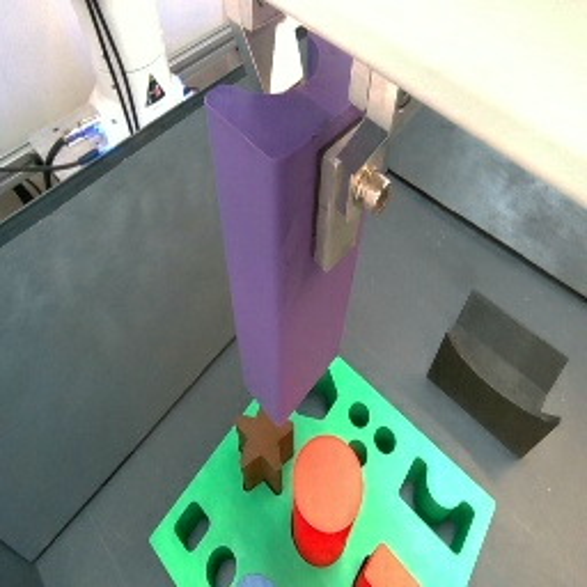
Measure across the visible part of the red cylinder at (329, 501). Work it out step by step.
True size ~ 4.5 cm
Edges: (294, 501), (361, 501)
Size in pixels = 361 - 294 = 67 px
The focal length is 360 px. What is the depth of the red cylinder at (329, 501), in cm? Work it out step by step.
Depth = focal length * true size / size in pixels = 360 * 4.5 / 67 = 24.2 cm
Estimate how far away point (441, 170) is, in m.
0.590
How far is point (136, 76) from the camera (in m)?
0.530
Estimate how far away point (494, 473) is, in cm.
39.5
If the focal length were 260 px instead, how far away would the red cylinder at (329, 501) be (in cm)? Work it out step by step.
Depth = focal length * true size / size in pixels = 260 * 4.5 / 67 = 17.5 cm
